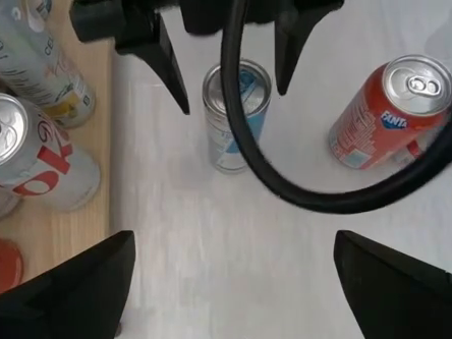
**Question:** Taking leftward in the camera view as positive, is the sideways position of the red can at pixel 400,102 minus that of the gripper positive or negative?
(A) positive
(B) negative
**Answer:** B

**Question:** Using a heat-style depth colormap where near is light and far is dark, would the pink-lettered can at pixel 11,147 or the silver-topped can at pixel 226,159 be the lighter patch? Pick the silver-topped can at pixel 226,159 or the pink-lettered can at pixel 11,147.
(A) the silver-topped can
(B) the pink-lettered can
**Answer:** B

**Question:** Which way would you flick the pink-lettered can at pixel 11,147, left or right from the camera's view, to shrink its gap to the red can at pixel 400,102?
(A) right
(B) left
**Answer:** A

**Question:** Reading across the image the way English is read, which one comes later, the silver-topped can at pixel 226,159 or the pink-lettered can at pixel 11,147?
(A) the silver-topped can
(B) the pink-lettered can
**Answer:** A

